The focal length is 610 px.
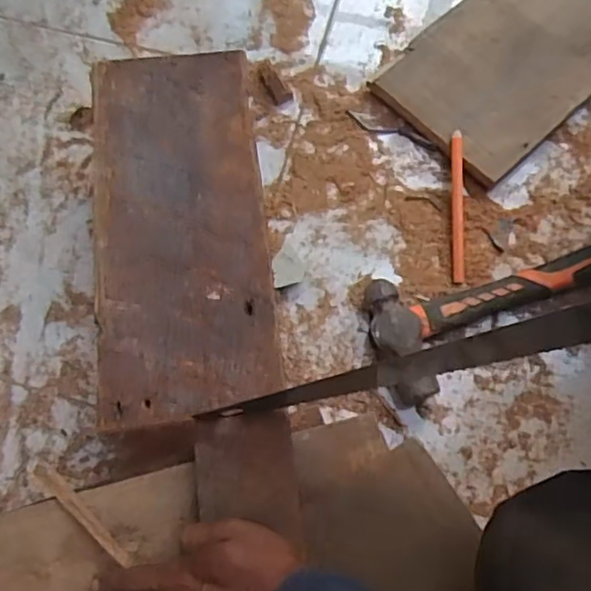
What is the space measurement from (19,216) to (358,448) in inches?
16.94

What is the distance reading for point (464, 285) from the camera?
2.001 feet

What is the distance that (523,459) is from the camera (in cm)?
56.1

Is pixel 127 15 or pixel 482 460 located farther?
pixel 127 15

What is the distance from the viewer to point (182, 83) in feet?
1.950

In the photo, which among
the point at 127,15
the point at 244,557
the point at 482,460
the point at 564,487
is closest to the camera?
the point at 564,487

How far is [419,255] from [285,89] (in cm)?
23.7

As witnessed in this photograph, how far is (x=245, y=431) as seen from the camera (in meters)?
0.475

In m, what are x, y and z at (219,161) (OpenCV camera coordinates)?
(-0.070, -0.122, 0.560)

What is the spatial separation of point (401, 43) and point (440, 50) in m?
0.058

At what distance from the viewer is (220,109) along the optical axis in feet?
1.899

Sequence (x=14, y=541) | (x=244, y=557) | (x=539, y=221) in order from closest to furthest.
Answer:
(x=244, y=557) → (x=14, y=541) → (x=539, y=221)

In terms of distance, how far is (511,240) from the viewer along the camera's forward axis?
2.059ft

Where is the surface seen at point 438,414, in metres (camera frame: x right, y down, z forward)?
(0.134, 0.112, 0.577)

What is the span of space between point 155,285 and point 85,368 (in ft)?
0.451

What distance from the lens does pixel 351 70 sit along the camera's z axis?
695mm

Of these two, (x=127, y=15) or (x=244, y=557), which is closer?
(x=244, y=557)

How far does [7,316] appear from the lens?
61.2 centimetres

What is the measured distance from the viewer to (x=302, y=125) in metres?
0.674

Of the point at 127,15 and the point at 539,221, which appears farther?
the point at 127,15

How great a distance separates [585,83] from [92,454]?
2.075ft

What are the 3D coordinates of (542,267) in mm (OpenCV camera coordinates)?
(241, -27, 599)

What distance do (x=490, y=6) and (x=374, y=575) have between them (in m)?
0.607
